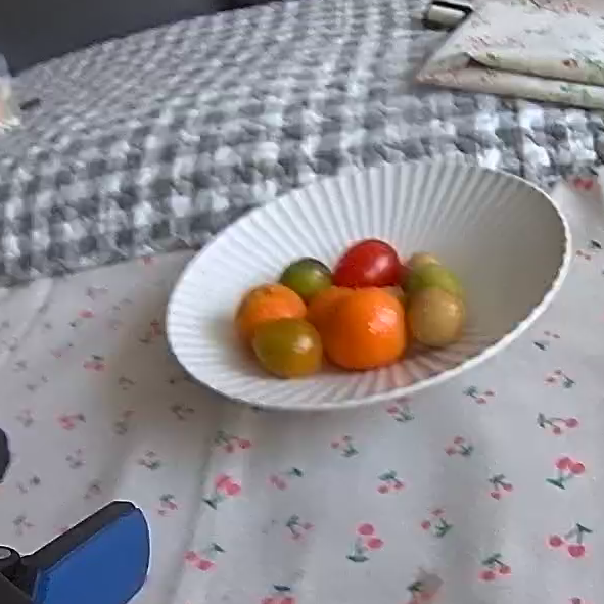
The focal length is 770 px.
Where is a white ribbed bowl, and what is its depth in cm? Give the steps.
Pixel: (496, 230)
Edge pixels: (166, 331), (569, 241)
Span in the image = √((569 - 166)² + (331 - 241)²) = 413 px
Real span ≈ 21.2 cm
Depth = focal length · real span / span in the image = 770 · 21.2 / 413 = 39.5 cm
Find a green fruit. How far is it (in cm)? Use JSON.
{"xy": [309, 276], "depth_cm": 41.0}
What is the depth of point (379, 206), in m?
0.471
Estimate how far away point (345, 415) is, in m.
0.371
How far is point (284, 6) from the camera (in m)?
0.893
